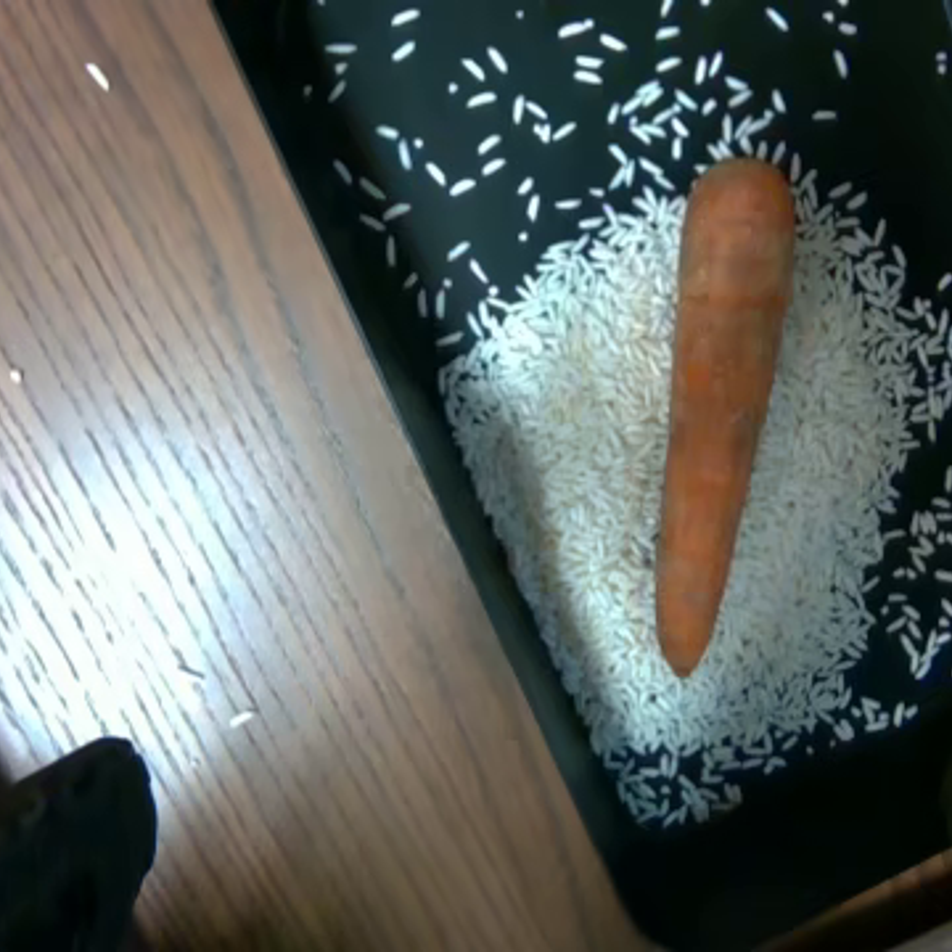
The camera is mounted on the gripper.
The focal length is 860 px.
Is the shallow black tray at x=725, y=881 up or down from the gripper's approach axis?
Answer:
down
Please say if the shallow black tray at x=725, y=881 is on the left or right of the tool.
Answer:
right
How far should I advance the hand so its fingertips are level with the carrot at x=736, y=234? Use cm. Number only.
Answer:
13.5
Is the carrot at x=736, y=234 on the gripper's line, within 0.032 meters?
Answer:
No.
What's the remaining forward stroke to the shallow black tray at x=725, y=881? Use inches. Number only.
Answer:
3.4
